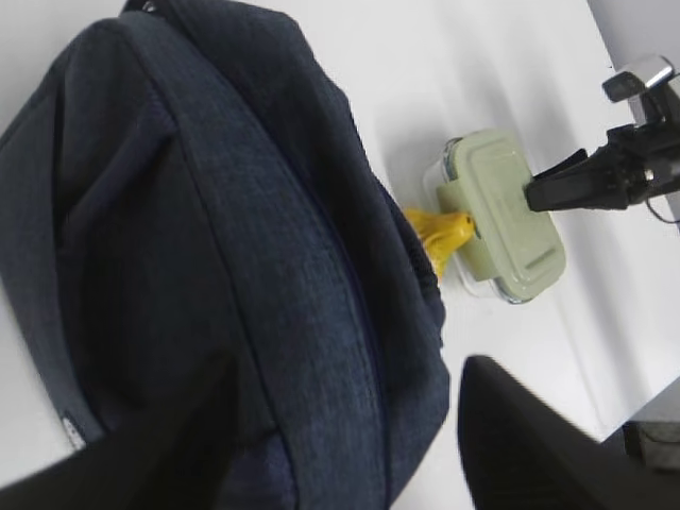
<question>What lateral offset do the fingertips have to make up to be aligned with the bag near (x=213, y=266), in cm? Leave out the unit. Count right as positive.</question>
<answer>-4.6</answer>
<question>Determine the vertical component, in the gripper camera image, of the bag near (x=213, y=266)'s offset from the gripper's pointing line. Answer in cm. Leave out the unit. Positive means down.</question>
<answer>-0.4</answer>
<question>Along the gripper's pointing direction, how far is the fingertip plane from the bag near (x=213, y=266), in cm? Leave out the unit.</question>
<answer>6.1</answer>
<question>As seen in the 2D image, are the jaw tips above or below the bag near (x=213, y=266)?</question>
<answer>below</answer>
